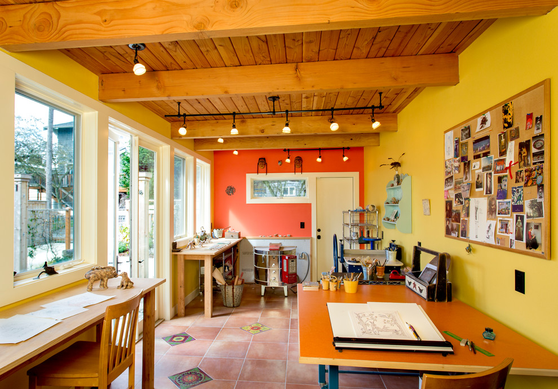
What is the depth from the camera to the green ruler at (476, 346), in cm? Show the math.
Edges: (445, 330), (492, 356)
True size parallel to the image plane ≈ 25.7 cm
Size in pixels = √((492 − 445)² + (356 − 330)²) = 54 px
Focal length ≈ 300 px
Depth = focal length × true size / size in pixels = 300 × 25.7 / 54 = 142.8 cm
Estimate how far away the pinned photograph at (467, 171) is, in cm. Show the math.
Edges: (466, 161), (467, 182)
True size parallel to the image plane ≈ 14.6 cm
Size in pixels = √((467 − 466)² + (182 − 161)²) = 21 px
Depth = focal length × true size / size in pixels = 300 × 14.6 / 21 = 208.6 cm
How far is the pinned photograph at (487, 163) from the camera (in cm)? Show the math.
Edges: (487, 156), (487, 171)
True size parallel to the image plane ≈ 9.8 cm
Size in pixels = 171 − 156 = 15 px
Depth = focal length × true size / size in pixels = 300 × 9.8 / 15 = 196.0 cm
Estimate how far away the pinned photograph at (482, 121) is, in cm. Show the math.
Edges: (489, 111), (476, 132)
True size parallel to the image plane ≈ 15.6 cm
Size in pixels = √((489 − 476)² + (132 − 111)²) = 25 px
Depth = focal length × true size / size in pixels = 300 × 15.6 / 25 = 187.2 cm
